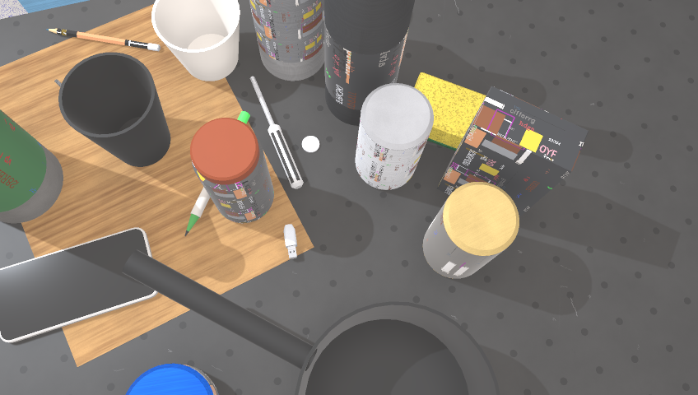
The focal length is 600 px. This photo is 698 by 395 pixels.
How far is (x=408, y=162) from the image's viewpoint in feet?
1.868

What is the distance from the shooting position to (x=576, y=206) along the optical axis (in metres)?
0.645

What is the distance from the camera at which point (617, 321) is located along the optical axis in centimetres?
61.0

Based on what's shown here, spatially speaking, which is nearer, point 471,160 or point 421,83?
point 471,160

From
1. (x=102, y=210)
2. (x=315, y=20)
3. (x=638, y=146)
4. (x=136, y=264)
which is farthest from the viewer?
(x=638, y=146)

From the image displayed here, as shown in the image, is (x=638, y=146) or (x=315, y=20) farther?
(x=638, y=146)

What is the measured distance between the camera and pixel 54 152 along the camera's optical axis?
64.3 cm

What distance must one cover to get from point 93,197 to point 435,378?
0.396 meters

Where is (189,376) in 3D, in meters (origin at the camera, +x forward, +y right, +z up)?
(0.546, -0.145, -0.163)

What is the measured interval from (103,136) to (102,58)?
0.081m

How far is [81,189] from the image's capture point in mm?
631

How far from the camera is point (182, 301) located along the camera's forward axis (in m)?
0.491

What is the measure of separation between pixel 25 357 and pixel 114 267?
0.118 metres

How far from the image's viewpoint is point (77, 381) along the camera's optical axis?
1.886 feet

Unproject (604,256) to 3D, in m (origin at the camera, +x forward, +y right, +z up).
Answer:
(0.630, 0.268, -0.062)

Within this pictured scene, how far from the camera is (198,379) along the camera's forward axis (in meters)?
0.546

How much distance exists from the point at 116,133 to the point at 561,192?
1.494 ft
